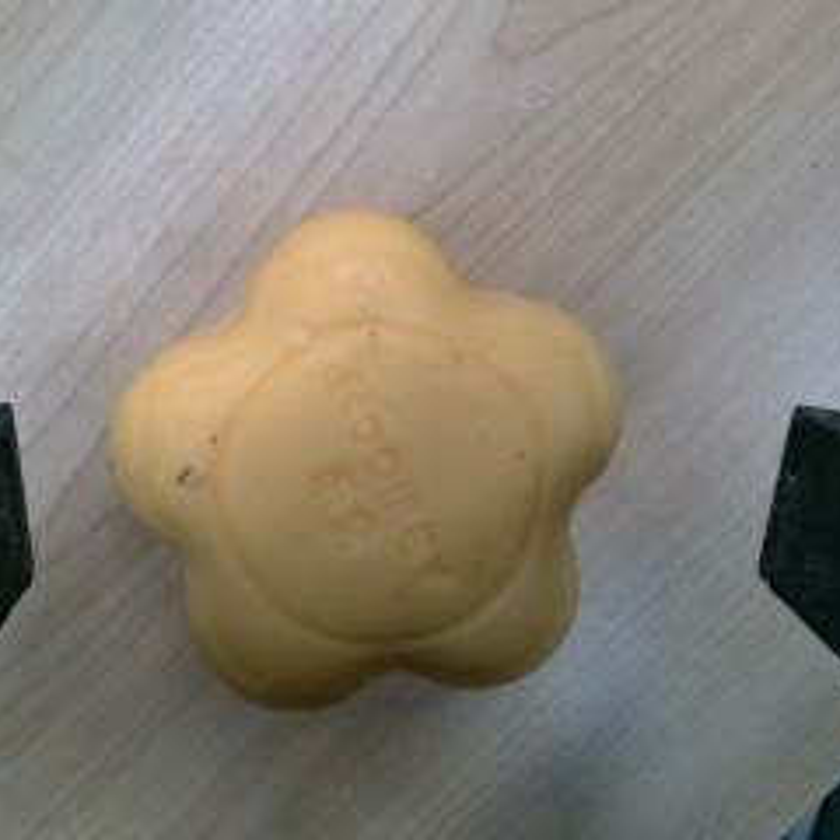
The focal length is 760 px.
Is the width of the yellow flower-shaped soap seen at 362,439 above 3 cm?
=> yes
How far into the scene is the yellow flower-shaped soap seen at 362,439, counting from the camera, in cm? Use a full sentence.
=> The camera sees the yellow flower-shaped soap seen at 362,439 at a depth of 8.7 cm.
